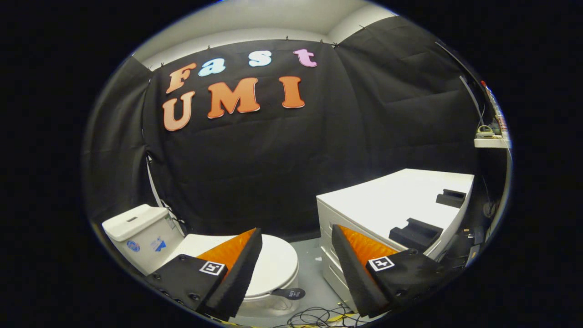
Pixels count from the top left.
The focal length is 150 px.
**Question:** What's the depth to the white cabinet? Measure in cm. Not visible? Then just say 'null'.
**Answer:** 33.4

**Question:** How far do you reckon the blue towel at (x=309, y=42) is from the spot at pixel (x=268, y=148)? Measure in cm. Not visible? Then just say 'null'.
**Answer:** null

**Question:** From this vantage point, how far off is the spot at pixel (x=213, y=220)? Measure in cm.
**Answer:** 109.4

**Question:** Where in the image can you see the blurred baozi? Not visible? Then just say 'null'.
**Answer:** null

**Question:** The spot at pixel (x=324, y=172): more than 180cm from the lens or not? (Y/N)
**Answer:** N.

